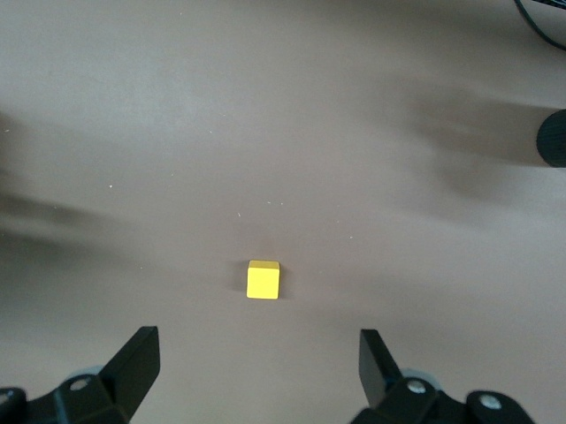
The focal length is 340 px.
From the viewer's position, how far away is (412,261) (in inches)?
22.99

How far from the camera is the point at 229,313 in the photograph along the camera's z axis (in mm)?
596

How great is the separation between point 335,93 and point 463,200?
278mm

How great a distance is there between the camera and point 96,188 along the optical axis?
1.855 feet

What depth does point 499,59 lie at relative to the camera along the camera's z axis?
53.9cm

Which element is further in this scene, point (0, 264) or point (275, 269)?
point (0, 264)

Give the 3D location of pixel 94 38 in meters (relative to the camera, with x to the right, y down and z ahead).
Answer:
(-0.301, -0.276, 0.533)

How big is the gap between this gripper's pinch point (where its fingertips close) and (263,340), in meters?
0.470

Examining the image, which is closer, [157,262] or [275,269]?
[275,269]

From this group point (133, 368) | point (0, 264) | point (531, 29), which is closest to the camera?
point (133, 368)

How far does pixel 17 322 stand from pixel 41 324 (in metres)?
0.041

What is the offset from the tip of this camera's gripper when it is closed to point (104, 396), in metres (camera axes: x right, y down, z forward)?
(-0.045, -0.003, -0.059)

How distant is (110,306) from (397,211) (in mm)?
522

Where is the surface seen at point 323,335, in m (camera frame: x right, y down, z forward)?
(0.067, 0.215, 0.602)

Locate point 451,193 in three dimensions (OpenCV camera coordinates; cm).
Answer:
(27.7, -3.4, 56.8)

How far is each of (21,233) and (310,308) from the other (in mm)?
510

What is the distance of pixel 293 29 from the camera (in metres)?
0.532

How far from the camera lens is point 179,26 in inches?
20.91

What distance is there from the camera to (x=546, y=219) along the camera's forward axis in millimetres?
575

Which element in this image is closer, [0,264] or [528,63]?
[528,63]

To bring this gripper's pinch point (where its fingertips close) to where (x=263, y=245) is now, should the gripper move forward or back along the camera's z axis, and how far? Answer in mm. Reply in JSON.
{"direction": "forward", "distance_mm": 416}

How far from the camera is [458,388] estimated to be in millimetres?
617

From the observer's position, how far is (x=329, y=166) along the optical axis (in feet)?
1.842

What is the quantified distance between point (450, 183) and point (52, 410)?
1.931ft

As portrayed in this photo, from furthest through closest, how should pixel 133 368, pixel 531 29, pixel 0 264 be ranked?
pixel 0 264
pixel 531 29
pixel 133 368

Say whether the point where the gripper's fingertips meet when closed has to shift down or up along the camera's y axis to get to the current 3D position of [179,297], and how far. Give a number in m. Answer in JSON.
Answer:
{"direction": "down", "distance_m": 0.086}

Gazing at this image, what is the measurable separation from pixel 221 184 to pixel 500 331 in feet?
1.812
